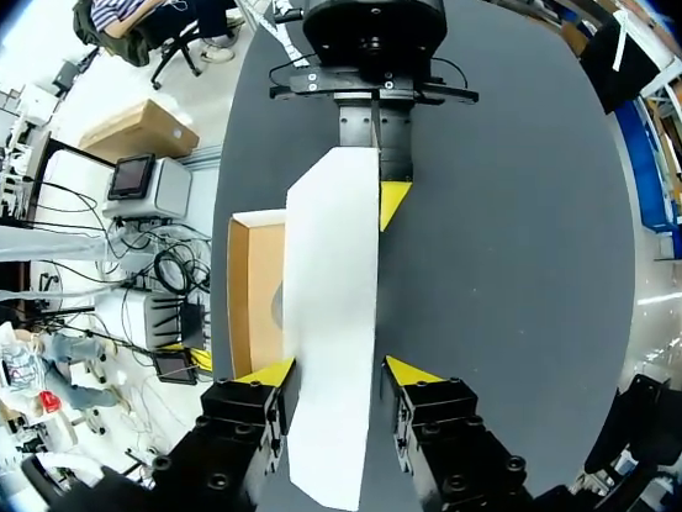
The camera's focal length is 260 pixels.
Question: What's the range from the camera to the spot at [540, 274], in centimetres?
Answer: 25.8 cm, roughly.

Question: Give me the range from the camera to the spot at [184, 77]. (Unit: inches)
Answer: Roughly 47.3 in from the viewpoint.

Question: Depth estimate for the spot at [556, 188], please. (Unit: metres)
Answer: It's 0.262 m away.

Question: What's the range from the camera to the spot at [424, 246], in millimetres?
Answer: About 274 mm.

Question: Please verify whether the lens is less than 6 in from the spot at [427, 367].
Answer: No

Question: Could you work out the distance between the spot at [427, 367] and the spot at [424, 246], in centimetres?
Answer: Roughly 13.7 cm in a straight line.

